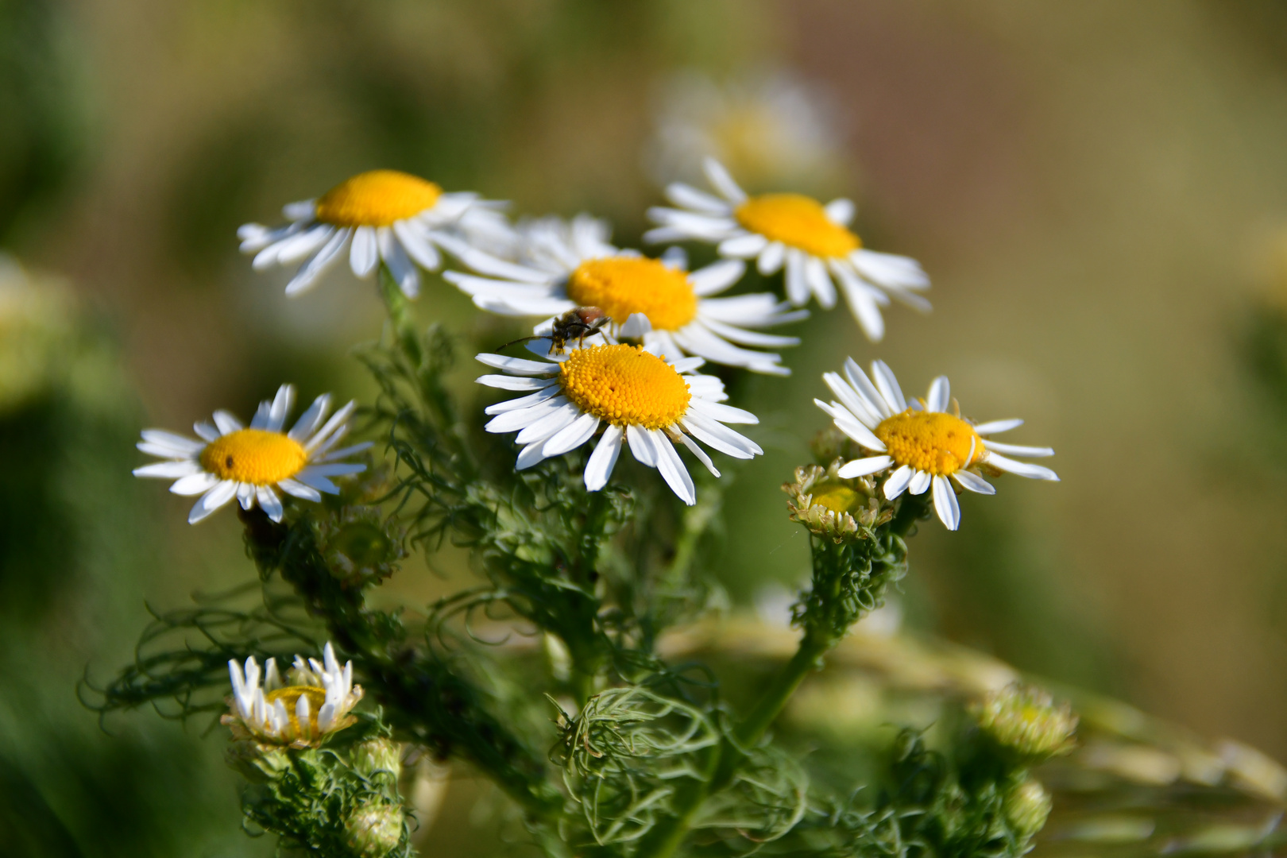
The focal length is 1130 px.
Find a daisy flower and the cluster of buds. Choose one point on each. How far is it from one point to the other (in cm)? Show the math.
Daisy flower: pixel (635, 295), depth ≈ 11.6 cm
Cluster of buds: pixel (834, 503), depth ≈ 9.7 cm
Difference across the image ≈ 2.7 cm
Depth difference = 11.6 - 9.7 = 1.9 cm
Distance = √(difference across the image² + depth difference²) = √(2.7² + 1.9²) = 3.3 cm
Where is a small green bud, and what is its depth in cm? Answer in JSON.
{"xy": [1027, 723], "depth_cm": 11.0}
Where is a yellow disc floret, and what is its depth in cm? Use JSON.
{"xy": [624, 386], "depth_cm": 9.9}
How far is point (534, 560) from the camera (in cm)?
10.6
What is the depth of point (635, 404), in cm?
9.9
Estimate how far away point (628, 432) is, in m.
0.10
